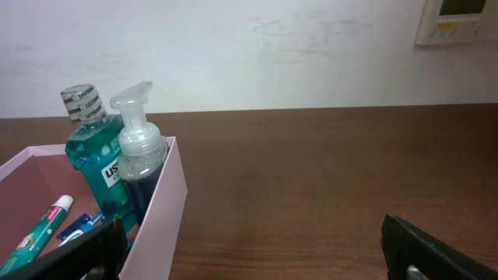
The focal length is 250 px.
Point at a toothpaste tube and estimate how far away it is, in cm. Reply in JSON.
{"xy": [39, 229], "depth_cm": 29.5}
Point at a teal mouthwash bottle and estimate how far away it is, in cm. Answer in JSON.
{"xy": [89, 159], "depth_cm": 24.8}
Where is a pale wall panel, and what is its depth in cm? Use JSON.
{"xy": [460, 19], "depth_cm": 49.5}
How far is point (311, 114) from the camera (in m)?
0.587
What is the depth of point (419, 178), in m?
0.374
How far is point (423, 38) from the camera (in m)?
0.519
